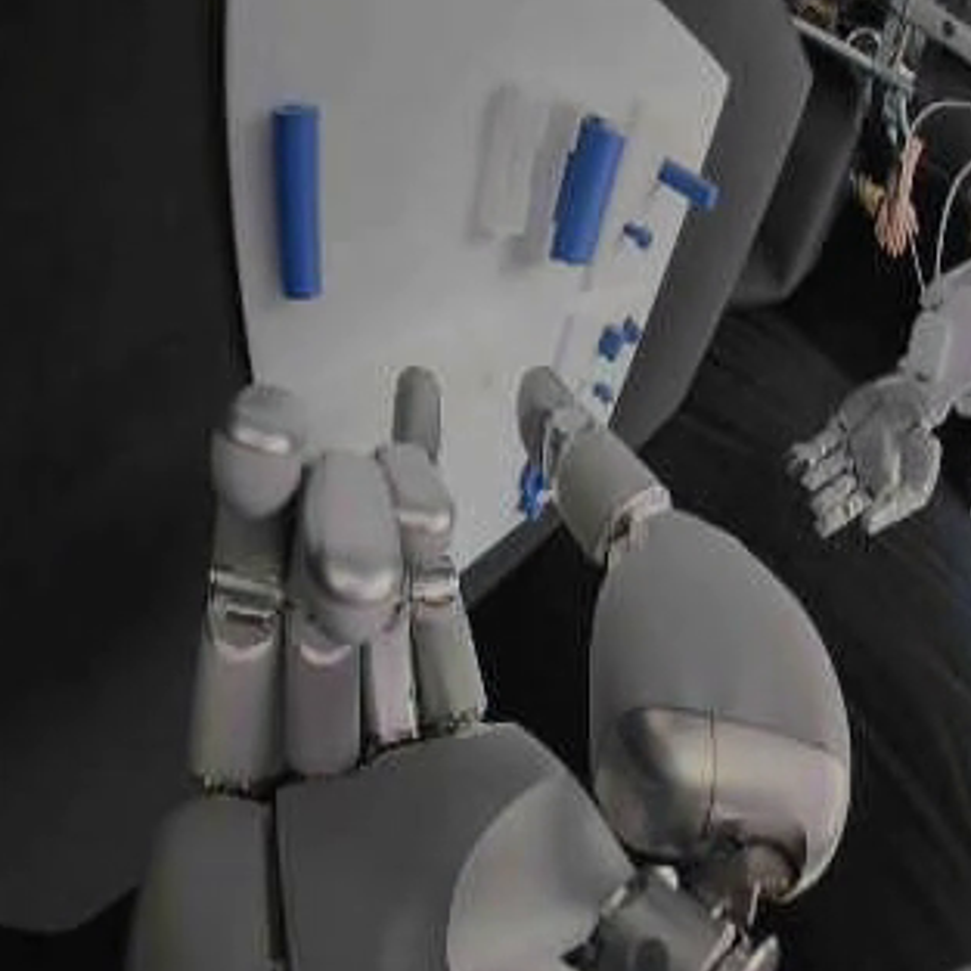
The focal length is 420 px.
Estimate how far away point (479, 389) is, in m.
0.260
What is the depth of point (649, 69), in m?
0.195
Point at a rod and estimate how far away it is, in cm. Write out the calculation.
Position in the image: (299, 196)
Edges: (294, 106), (299, 298)
Size in the image = √((299 - 294)² + (298 - 106)²) = 192 px
Physical size ≈ 4.9 cm
Depth = focal length · physical size / size in the image = 420 · 4.9 / 192 = 10.7 cm
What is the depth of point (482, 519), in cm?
37.3
